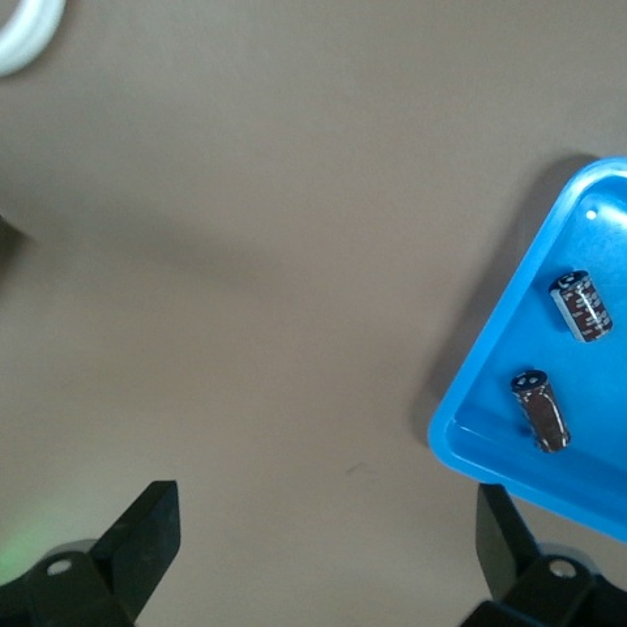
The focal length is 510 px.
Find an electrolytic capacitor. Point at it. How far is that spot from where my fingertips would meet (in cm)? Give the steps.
Where the fingertips would meet: pixel (327, 510), depth ~ 16.4 cm
Electrolytic capacitor: pixel (530, 385), depth ~ 39.1 cm
Ahead = object depth - fingertip depth = 39.1 - 16.4 = 22.7 cm
Right of the fingertips ~ 14.3 cm
Down from the fingertips ~ -1.0 cm
Straight-line distance = sqrt(ahead**2 + right**2 + down**2) = sqrt(22.7**2 + 14.3**2 + (-1.0)**2) = 26.8 cm
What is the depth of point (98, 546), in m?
0.116
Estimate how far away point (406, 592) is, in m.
0.492
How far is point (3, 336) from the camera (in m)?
0.428
